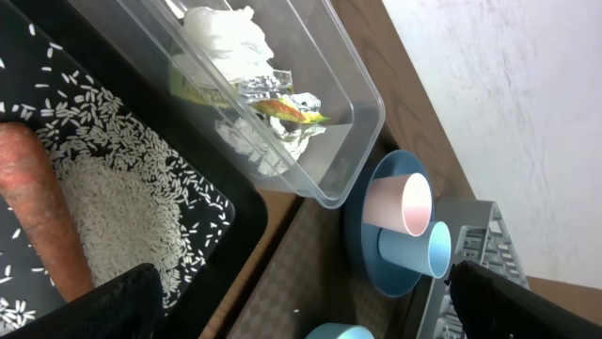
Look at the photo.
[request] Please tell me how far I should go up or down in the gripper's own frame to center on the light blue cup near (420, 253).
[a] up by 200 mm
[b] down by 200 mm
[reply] [b]
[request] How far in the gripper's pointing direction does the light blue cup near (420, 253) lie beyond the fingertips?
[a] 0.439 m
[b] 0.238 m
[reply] [b]
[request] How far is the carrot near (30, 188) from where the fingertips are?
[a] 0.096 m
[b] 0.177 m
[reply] [b]
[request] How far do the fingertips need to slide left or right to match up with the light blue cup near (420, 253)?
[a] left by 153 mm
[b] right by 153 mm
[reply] [b]
